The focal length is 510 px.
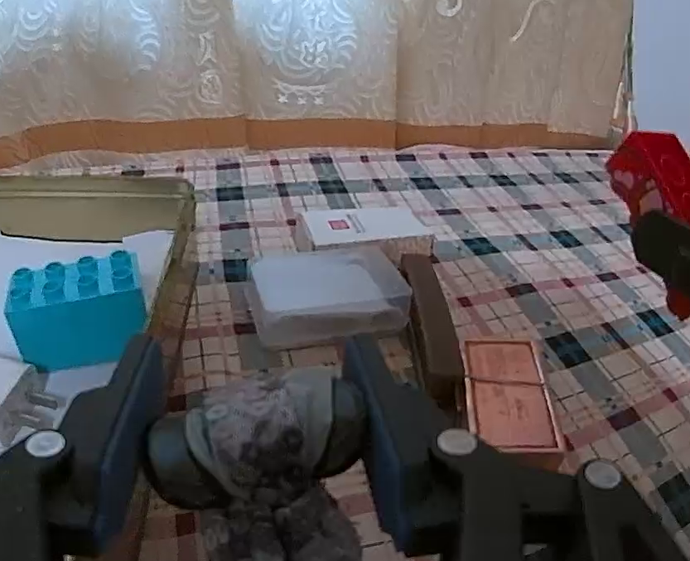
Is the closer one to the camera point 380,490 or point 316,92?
point 380,490

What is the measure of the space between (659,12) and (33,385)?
2.693 feet

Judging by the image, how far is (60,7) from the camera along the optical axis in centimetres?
34.8

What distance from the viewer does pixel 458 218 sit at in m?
0.388

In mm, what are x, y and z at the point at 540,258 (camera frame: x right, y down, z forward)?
(140, -13, 344)

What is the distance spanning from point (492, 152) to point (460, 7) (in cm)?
15.6

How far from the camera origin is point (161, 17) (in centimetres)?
35.8

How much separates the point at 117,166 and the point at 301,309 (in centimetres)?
27.4

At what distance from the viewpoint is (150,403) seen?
0.318ft

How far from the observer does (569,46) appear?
1.577ft

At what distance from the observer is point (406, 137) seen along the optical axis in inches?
19.92

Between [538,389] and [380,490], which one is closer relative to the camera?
[380,490]

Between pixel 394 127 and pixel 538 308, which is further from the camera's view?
pixel 394 127

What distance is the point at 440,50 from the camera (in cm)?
45.5

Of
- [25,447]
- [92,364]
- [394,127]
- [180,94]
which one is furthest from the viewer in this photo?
[394,127]

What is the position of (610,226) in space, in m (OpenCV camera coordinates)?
(0.235, -0.039, 0.400)

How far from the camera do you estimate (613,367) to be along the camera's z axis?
0.255 metres

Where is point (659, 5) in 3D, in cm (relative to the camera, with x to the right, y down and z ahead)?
(47.8, -36.3, 54.8)

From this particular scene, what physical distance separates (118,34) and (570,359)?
420 millimetres

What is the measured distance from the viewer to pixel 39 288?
0.195 m

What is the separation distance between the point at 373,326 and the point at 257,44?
0.288 metres

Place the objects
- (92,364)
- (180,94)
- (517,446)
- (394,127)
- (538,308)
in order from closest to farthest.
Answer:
(517,446)
(92,364)
(538,308)
(180,94)
(394,127)

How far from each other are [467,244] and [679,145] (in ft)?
0.661
